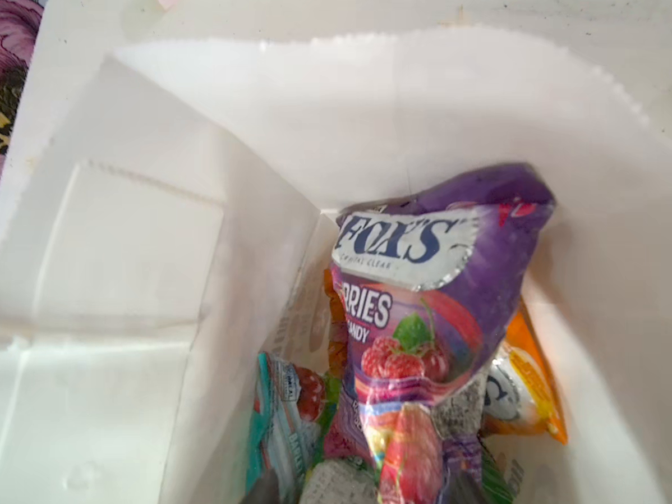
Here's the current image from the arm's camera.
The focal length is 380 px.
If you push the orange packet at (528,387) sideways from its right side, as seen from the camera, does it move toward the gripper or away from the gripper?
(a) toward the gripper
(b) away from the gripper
(a) toward the gripper

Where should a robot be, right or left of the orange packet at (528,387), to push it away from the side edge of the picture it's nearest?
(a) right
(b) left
(a) right

